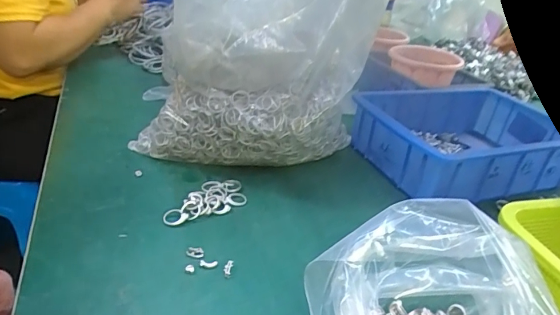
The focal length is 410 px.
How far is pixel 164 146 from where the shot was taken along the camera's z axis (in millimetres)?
520

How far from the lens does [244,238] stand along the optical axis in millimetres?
425

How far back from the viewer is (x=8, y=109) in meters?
0.770

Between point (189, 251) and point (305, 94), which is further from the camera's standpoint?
point (305, 94)

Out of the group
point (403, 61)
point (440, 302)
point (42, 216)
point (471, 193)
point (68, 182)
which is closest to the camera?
point (440, 302)

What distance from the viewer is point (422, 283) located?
32.1cm

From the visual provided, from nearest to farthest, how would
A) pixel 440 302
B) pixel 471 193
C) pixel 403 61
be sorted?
pixel 440 302
pixel 471 193
pixel 403 61

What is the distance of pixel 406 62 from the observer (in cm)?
81.1

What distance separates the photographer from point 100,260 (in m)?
0.371

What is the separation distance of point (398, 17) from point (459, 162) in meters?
1.135

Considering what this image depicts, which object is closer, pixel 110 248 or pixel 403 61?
pixel 110 248

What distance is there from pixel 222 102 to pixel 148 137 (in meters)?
0.141

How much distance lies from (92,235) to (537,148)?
21.04 inches

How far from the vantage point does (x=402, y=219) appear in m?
0.266

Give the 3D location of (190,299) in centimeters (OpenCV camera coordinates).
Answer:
(-7.6, 12.0, 34.5)

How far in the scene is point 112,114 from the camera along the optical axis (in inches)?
24.31

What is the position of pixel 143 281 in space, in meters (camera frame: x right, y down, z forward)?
(-0.119, 0.108, 0.355)

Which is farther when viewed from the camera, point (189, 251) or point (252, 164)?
point (252, 164)

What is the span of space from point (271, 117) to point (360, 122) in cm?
19.8

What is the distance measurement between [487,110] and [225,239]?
54.4 cm

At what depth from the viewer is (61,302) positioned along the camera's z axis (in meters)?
0.328

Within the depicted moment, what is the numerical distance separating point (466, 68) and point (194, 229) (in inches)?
31.06

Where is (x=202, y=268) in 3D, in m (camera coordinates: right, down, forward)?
(-0.071, 0.102, 0.376)
